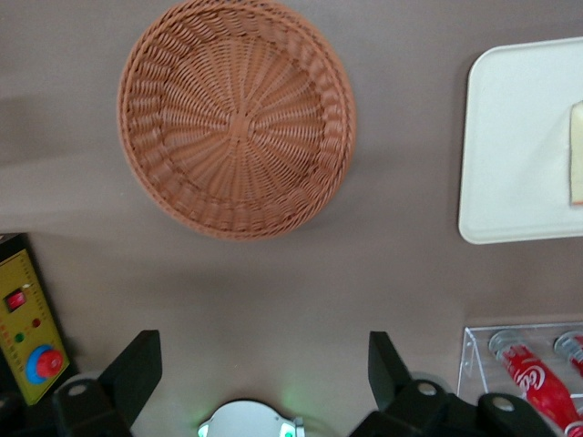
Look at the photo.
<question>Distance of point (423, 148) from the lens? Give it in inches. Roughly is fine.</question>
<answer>19in</answer>
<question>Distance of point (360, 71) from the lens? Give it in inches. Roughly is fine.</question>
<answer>18in</answer>
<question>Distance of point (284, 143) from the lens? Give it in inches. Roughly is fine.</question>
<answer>19in</answer>
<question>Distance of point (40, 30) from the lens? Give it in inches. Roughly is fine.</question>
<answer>18in</answer>
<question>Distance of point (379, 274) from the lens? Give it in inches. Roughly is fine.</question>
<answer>22in</answer>
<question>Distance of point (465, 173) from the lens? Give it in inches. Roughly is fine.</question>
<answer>19in</answer>
